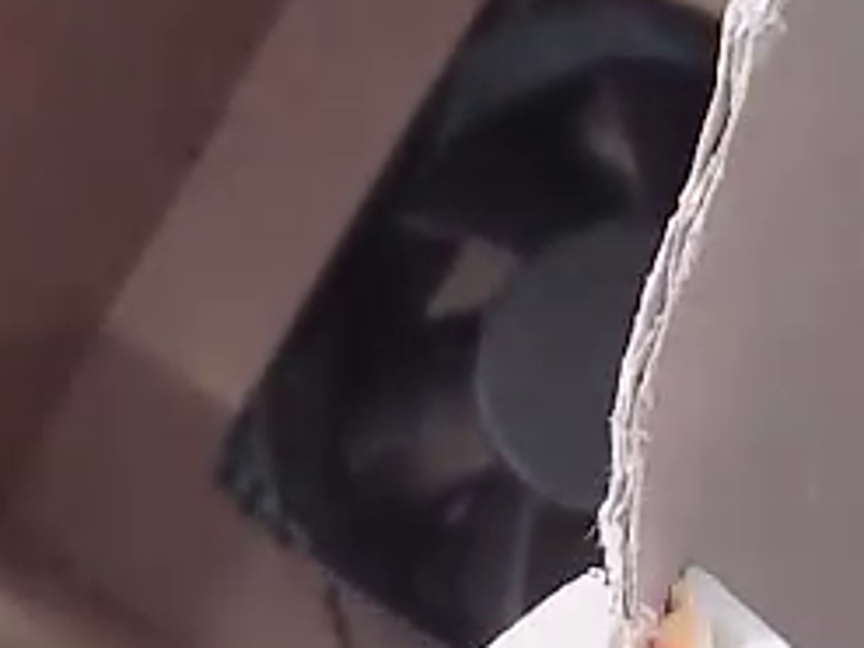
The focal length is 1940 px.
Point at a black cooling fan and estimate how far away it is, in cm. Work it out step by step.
Location: (421, 443)
Edge pixels: (358, 586), (693, 15)
Apparent span = √((693 − 358)² + (586 − 15)²) = 662 px
Physical span ≈ 9.2 cm
Depth = focal length × physical span / apparent span = 1940 × 9.2 / 662 = 27.0 cm
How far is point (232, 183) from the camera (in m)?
0.321
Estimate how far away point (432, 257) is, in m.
0.273
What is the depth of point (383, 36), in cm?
31.9
